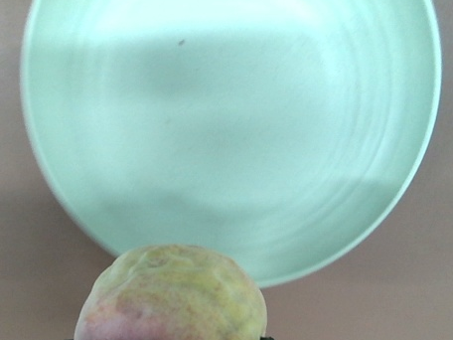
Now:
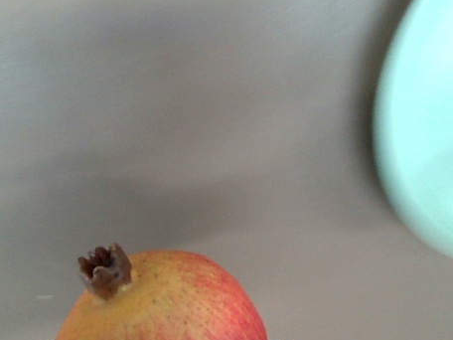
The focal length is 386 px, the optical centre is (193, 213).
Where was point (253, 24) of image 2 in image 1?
out of view
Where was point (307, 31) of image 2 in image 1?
out of view
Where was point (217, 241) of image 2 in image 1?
out of view
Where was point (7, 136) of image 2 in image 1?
out of view
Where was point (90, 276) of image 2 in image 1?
moved
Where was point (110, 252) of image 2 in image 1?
moved
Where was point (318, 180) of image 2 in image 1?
[24, 170]
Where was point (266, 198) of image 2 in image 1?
out of view
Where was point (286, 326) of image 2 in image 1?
[22, 315]
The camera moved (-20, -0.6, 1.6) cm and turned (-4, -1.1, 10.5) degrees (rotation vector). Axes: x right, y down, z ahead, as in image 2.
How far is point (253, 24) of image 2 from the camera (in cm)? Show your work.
Match in image 1: out of view, so can't triangulate
Depth ~ 21.2 cm
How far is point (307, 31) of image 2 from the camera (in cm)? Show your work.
Match in image 1: out of view, so can't triangulate
Depth ~ 21.1 cm
